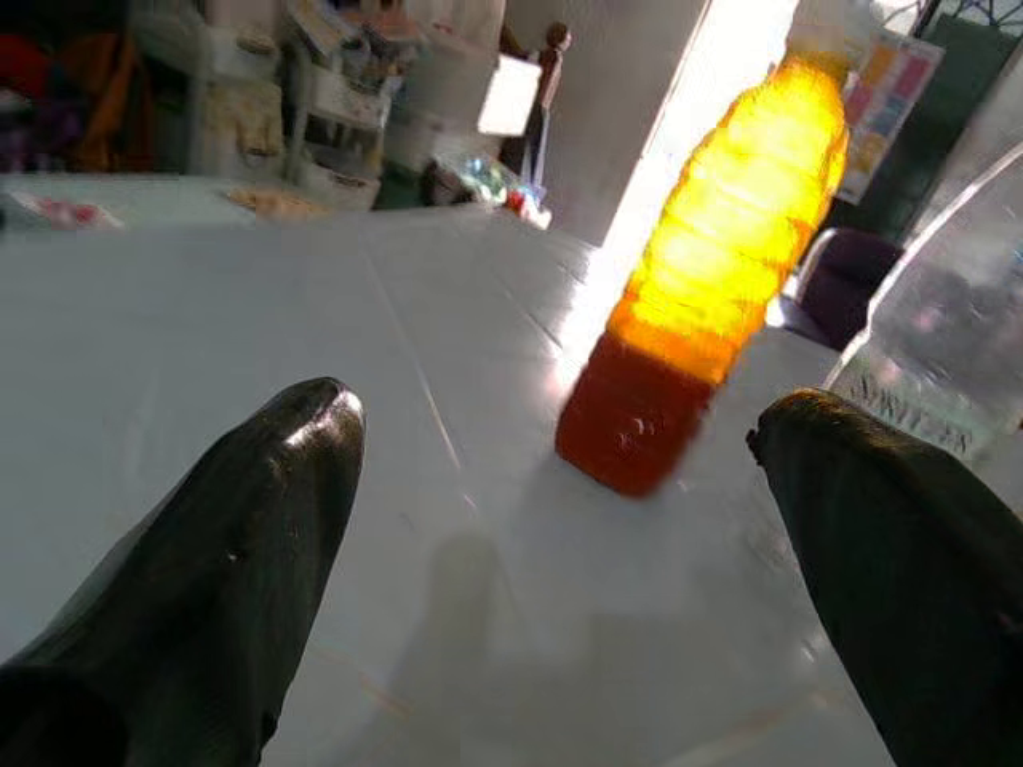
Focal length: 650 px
### Longest visible extent of the orange-and-red bottle, in inches?
7.2 inches.

### Depth reading at the orange-and-red bottle, in inches?
9.8 inches.

### For a 4 inches opening, is the orange-and-red bottle narrow enough? (Y/N)
Y.

